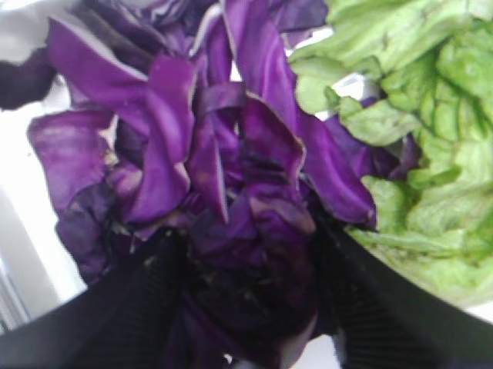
**Gripper-to-cabbage located at 223,191 alignment offset, please. A rough figure will do.**
1 centimetre left, 2 centimetres up

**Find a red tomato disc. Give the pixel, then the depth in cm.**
I can't find the red tomato disc in this picture.

